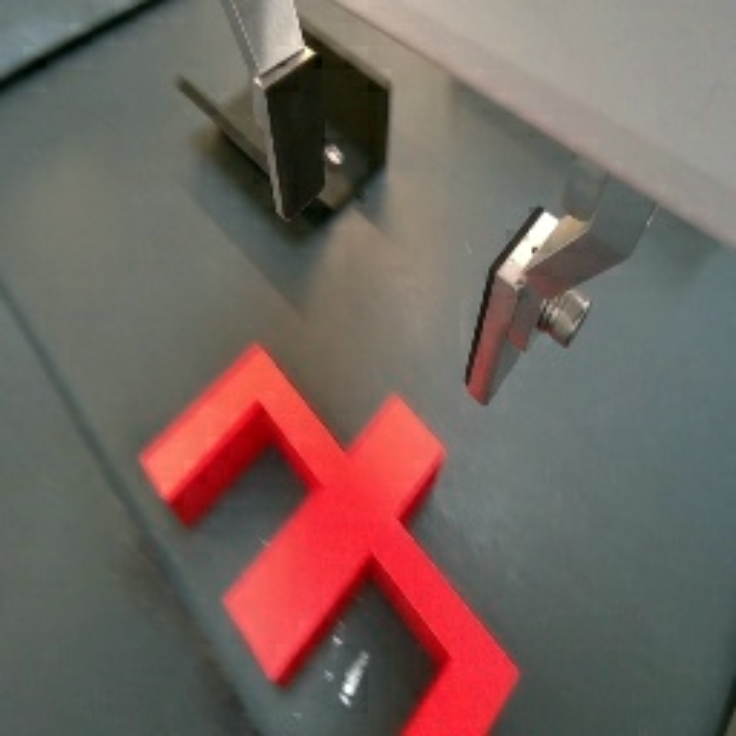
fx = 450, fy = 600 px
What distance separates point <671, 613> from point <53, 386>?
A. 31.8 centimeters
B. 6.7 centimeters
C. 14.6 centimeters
A

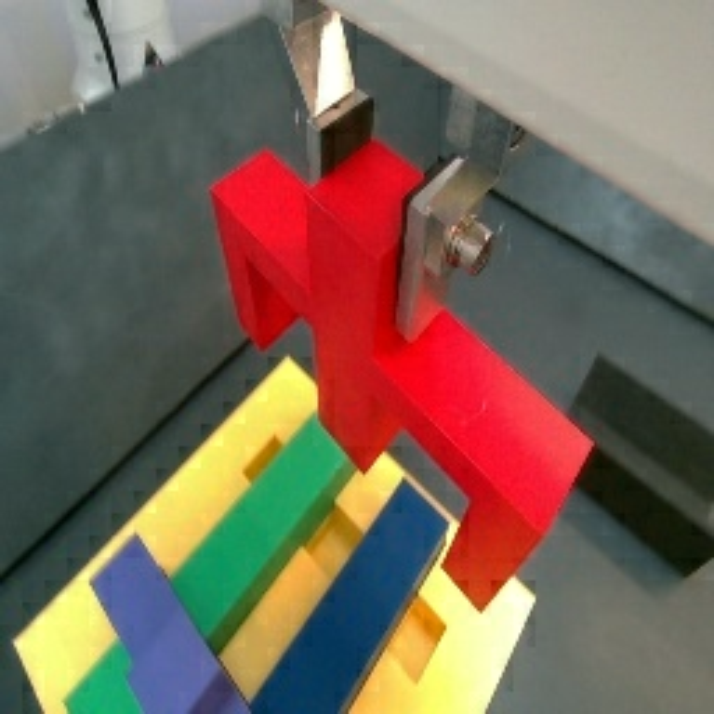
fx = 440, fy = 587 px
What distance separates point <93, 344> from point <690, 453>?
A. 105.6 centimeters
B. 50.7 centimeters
B

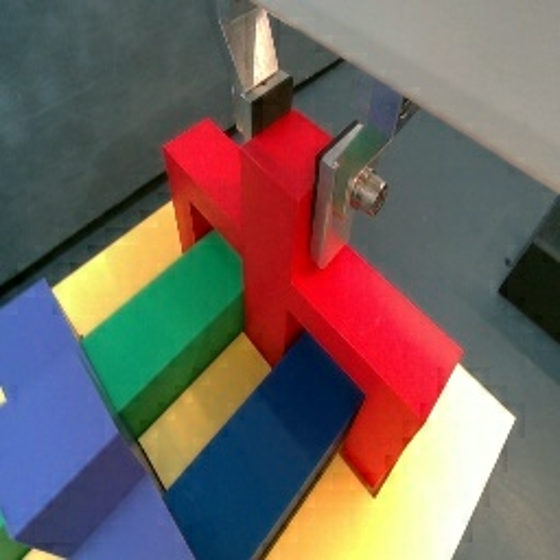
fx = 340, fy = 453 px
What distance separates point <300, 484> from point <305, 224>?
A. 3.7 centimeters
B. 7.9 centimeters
B

